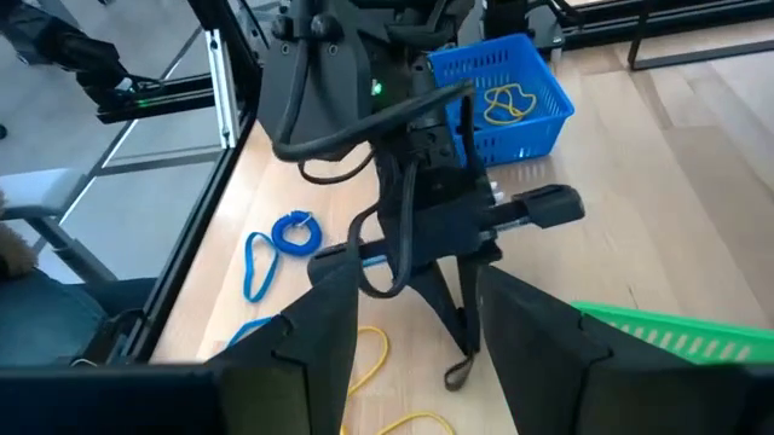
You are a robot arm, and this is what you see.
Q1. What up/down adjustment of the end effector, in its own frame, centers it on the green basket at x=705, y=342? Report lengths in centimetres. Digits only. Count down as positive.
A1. 8.7

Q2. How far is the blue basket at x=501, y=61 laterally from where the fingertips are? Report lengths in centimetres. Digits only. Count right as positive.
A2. 12.2

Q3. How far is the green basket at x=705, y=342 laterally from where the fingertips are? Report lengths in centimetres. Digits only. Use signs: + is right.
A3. 16.7

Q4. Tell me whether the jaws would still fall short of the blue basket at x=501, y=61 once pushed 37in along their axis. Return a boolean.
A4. False

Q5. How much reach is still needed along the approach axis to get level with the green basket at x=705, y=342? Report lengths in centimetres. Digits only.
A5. 8.2

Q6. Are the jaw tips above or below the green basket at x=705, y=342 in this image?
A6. Above

